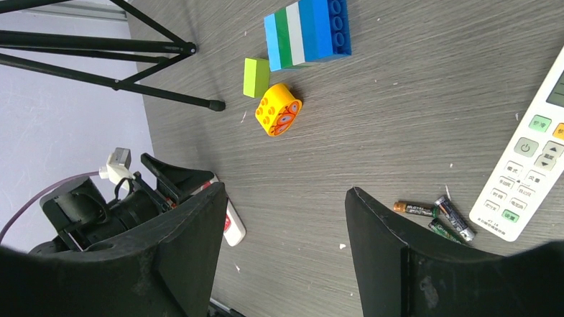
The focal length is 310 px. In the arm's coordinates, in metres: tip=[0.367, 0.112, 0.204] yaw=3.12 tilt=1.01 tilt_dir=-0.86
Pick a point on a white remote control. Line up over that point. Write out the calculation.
White remote control: at (555, 126)
Where the gripper would land: (444, 144)
Error right in the image ~ 0.077 m
Error up in the image ~ 0.024 m
Image right, in the arm's axes = (cos(yaw), sin(yaw)) = (cos(3.12), sin(3.12)) = (-1.000, 0.022)
Image up, in the arm's axes = (-sin(yaw), cos(yaw)) = (-0.022, -1.000)
Move = error right * image right + error up * image up = 0.077 * (-1.000, 0.022) + 0.024 * (-0.022, -1.000) = (-0.078, -0.022) m
New position = tip + move = (0.367, 0.112) + (-0.078, -0.022) = (0.289, 0.090) m
Distance to move = sqrt((-0.078)**2 + (-0.022)**2) = 0.081 m
Lined up to begin with (within 0.02 m)? 0.081 >= 0.02, so no
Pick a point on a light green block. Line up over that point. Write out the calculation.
Light green block: at (257, 65)
Where the gripper would land: (444, 144)
Error right in the image ~ -0.234 m
Error up in the image ~ 0.079 m
Image right, in the arm's axes = (cos(yaw), sin(yaw)) = (cos(3.12), sin(3.12)) = (-1.000, 0.022)
Image up, in the arm's axes = (-sin(yaw), cos(yaw)) = (-0.022, -1.000)
Move = error right * image right + error up * image up = -0.234 * (-1.000, 0.022) + 0.079 * (-0.022, -1.000) = (0.232, -0.084) m
New position = tip + move = (0.367, 0.112) + (0.232, -0.084) = (0.599, 0.028) m
Distance to move = sqrt(0.232**2 + (-0.084)**2) = 0.247 m
Lined up to begin with (within 0.02 m)? 0.247 >= 0.02, so no
